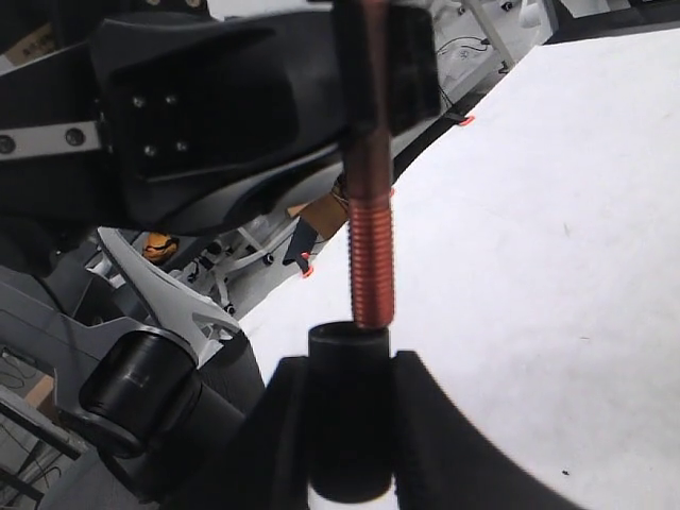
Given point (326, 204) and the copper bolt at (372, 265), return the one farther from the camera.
Point (326, 204).
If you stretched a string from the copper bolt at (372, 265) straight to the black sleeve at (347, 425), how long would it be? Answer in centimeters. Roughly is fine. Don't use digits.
Three centimetres.
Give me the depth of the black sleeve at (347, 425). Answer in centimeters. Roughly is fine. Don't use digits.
Ten centimetres.
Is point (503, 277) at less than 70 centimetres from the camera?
Yep.
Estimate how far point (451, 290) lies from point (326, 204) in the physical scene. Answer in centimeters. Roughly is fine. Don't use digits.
One hundred seventy-three centimetres.
